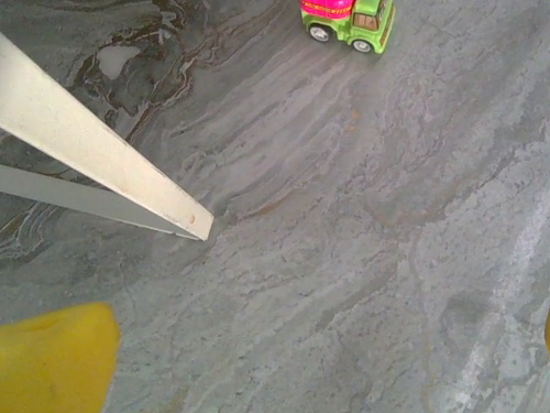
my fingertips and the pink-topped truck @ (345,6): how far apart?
approx. 0.160m
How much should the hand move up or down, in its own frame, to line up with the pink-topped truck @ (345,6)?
up by 0.049m
